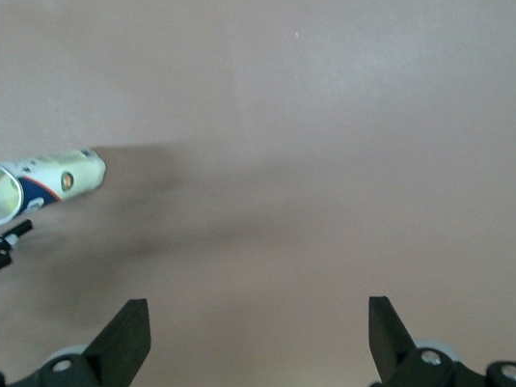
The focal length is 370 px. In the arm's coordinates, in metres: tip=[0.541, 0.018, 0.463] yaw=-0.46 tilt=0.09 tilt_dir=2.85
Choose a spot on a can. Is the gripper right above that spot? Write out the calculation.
Can: pixel (10, 189)
Going straight down, the gripper lands at: (298, 167)
Error right in the image ≈ -0.354 m
Error up in the image ≈ -0.005 m
Image right, in the arm's axes = (cos(yaw), sin(yaw)) = (cos(-0.46), sin(-0.46)) = (0.896, -0.444)
Image up, in the arm's axes = (-sin(yaw), cos(yaw)) = (0.444, 0.896)
Move = error right · image right + error up · image up = -0.354 · (0.896, -0.444) + (-0.005) · (0.444, 0.896) = (-0.319, 0.153) m
New position = tip + move = (0.541, 0.018) + (-0.319, 0.153) = (0.222, 0.171) m
Distance to move = √((-0.319)² + 0.153²) = 0.354 m
Lined up (within 0.02 m)? 0.354 ≥ 0.02, so no
